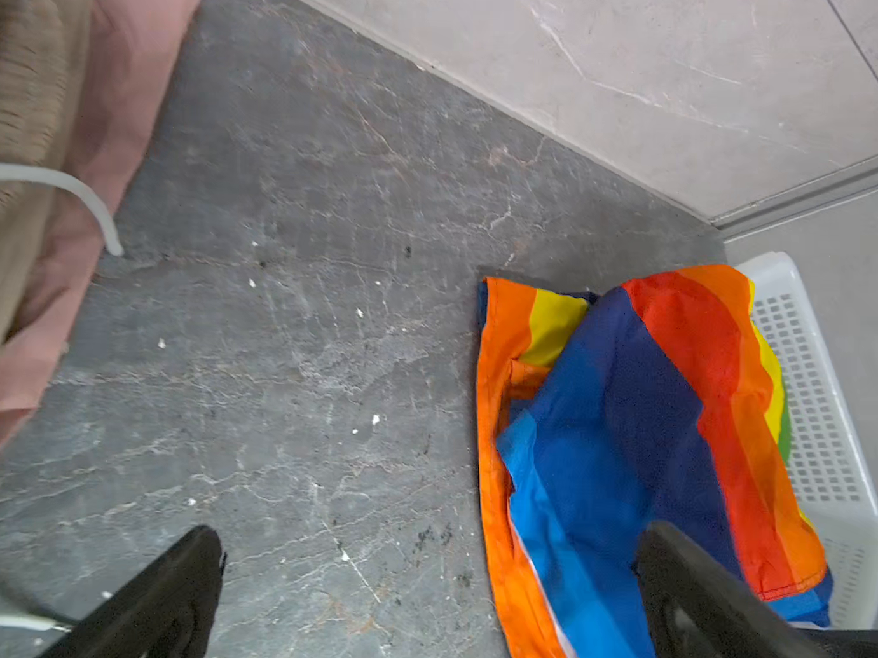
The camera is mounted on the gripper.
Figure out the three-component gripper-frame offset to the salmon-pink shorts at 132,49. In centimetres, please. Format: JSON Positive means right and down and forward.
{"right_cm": -16, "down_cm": -10, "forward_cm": 20}
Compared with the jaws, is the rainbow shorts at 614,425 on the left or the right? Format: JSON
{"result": "right"}
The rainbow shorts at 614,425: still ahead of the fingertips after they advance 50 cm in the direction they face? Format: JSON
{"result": false}
